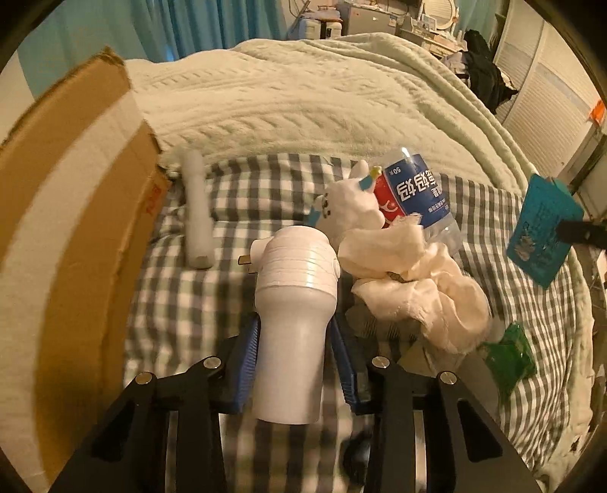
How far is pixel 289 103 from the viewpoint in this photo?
0.201 metres

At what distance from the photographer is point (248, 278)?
163mm

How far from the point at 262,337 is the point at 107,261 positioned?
0.335 feet

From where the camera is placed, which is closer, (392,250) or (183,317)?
(392,250)

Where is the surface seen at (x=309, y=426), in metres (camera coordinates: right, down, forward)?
(0.008, 0.094, 0.108)

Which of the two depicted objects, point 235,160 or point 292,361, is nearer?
point 292,361

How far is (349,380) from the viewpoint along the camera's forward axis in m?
0.071

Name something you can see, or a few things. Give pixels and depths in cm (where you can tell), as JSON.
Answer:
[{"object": "white plush toy", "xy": [349, 201], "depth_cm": 13.8}, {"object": "cardboard box", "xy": [76, 228]}, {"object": "white tube", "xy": [197, 212], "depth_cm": 17.3}, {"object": "checked cloth", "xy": [213, 303], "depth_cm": 15.3}, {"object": "white cloth", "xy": [414, 273], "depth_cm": 10.6}, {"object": "green packet", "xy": [508, 357]}]

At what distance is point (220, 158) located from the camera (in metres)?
0.198

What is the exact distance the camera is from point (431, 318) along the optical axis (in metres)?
0.094

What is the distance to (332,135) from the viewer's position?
0.196 meters

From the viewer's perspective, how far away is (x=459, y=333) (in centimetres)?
8.6

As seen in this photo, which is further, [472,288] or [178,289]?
[178,289]

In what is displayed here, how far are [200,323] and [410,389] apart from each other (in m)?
0.135

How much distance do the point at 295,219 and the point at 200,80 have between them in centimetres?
32.8

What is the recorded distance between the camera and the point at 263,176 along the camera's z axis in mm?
191

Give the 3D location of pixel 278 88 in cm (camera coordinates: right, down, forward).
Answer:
(-2.5, -25.4, 27.9)

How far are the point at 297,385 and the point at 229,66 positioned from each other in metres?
0.479
